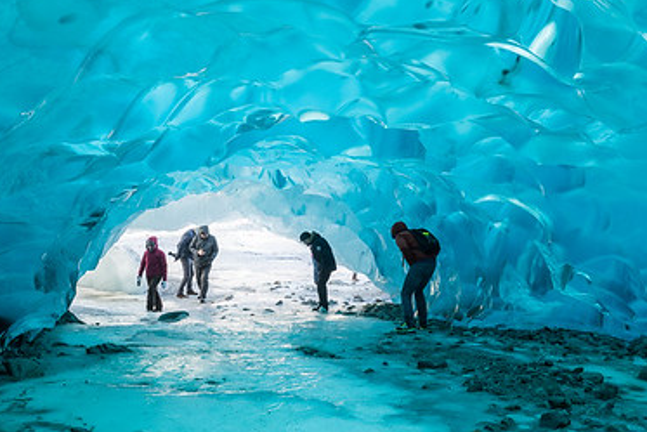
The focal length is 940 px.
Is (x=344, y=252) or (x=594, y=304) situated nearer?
(x=594, y=304)

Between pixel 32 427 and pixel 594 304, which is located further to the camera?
pixel 594 304

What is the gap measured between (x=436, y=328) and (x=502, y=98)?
265 inches

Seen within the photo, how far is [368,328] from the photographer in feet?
45.2

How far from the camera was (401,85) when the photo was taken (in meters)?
7.90

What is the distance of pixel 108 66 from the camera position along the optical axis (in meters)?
6.04

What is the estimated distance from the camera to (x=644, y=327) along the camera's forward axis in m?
13.6

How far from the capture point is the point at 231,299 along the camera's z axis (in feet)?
60.7

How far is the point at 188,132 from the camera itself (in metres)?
9.25

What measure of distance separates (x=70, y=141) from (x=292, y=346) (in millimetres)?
5178

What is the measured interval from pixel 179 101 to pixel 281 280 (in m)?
16.8

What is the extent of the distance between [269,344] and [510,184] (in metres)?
3.49

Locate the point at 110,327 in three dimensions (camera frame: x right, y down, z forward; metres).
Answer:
(-3.04, 1.58, 13.29)

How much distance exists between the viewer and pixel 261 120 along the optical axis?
940 cm

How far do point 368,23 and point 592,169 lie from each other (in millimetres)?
3973

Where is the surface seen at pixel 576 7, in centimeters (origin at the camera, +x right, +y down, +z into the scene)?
(181, -150, 680)

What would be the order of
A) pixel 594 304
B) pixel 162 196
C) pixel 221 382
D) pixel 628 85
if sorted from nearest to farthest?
pixel 628 85
pixel 221 382
pixel 594 304
pixel 162 196

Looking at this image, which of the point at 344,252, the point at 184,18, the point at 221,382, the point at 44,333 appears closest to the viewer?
the point at 184,18

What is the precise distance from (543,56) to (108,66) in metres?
3.08

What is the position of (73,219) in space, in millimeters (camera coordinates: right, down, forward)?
(-2524, 34, 9378)

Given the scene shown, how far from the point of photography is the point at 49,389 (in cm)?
815

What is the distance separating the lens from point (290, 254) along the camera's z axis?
3391 centimetres

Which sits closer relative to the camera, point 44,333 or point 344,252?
point 44,333
